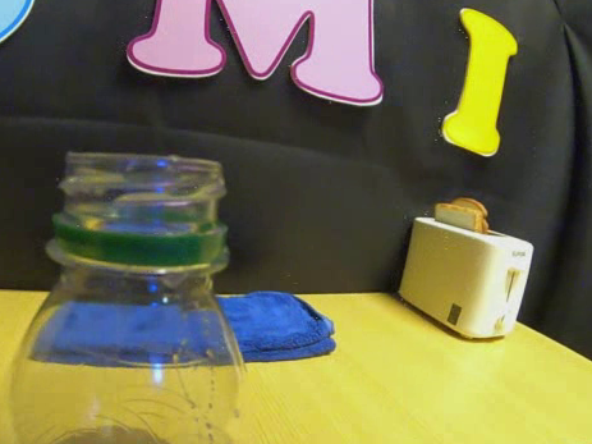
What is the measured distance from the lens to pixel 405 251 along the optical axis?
64.7cm

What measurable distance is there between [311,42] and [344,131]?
132 millimetres

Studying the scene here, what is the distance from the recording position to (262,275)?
53.1 cm

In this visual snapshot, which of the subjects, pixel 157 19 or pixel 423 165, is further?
pixel 423 165

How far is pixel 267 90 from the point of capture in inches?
18.02

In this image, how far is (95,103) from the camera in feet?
1.217

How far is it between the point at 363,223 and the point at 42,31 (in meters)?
0.488

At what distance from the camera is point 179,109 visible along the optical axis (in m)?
0.416

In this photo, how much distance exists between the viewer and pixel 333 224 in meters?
0.558

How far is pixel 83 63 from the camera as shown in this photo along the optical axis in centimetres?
35.4

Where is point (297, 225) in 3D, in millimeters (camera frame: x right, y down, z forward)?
(2, 6, 530)

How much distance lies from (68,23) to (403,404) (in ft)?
1.759

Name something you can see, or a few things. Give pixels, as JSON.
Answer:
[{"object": "water bottle", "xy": [123, 413]}]

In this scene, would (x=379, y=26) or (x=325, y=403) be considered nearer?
(x=325, y=403)

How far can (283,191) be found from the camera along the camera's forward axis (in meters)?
0.505

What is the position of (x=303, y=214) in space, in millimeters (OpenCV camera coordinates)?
(11, -11, 530)

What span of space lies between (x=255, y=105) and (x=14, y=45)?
0.906 ft
